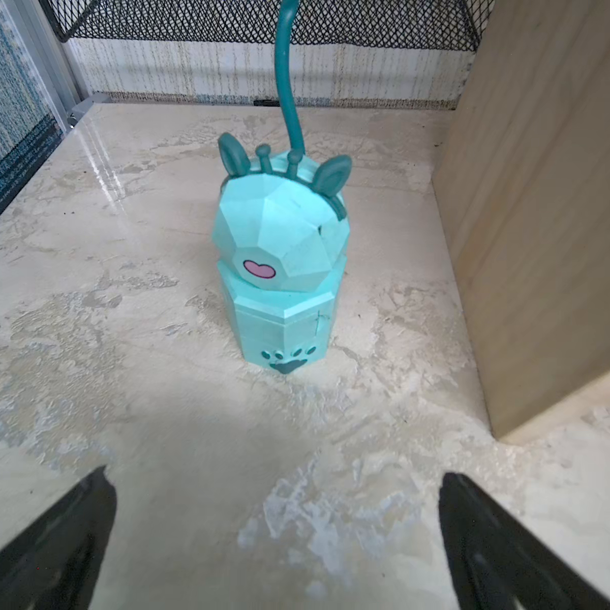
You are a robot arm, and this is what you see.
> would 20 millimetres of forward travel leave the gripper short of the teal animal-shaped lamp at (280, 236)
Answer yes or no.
Yes.
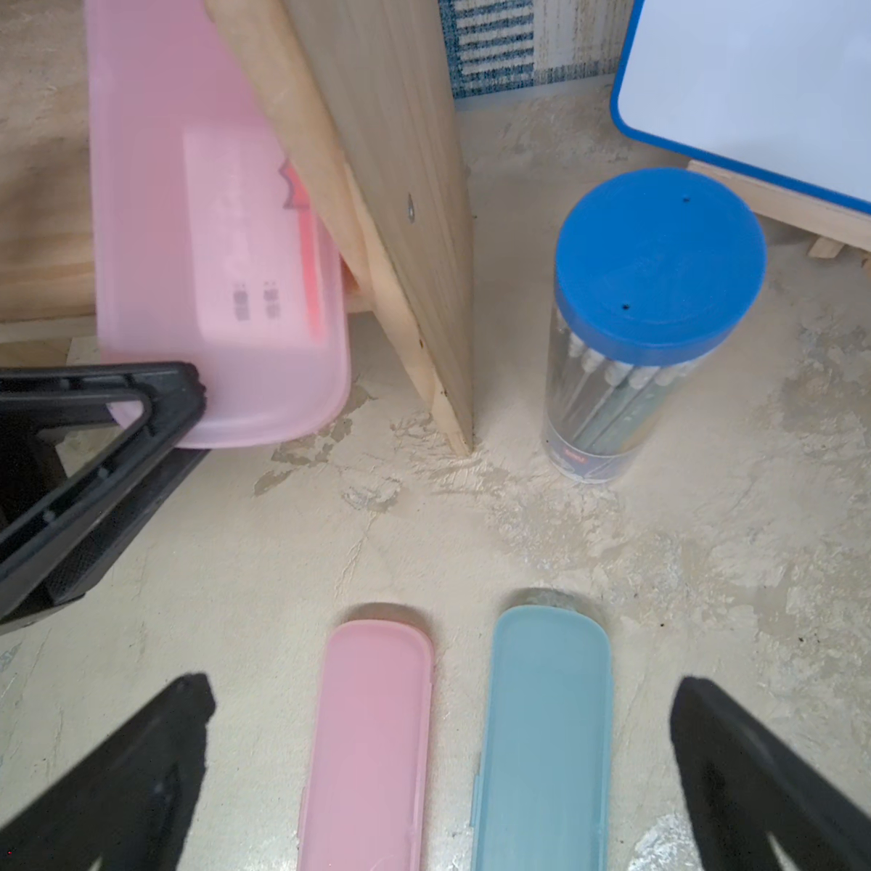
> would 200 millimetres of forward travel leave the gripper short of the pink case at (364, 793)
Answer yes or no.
No.
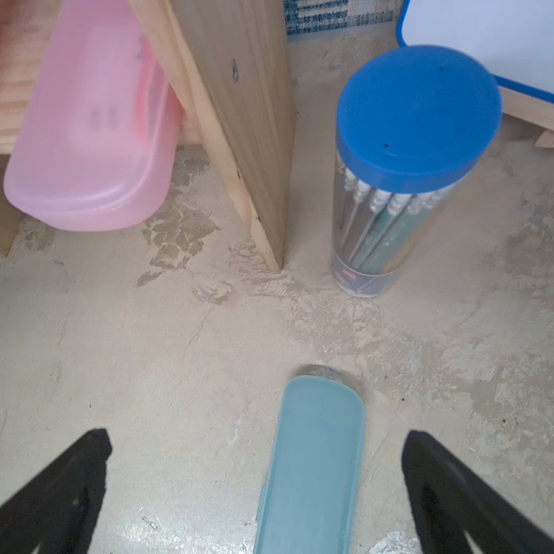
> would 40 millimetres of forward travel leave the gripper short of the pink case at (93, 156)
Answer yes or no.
Yes.
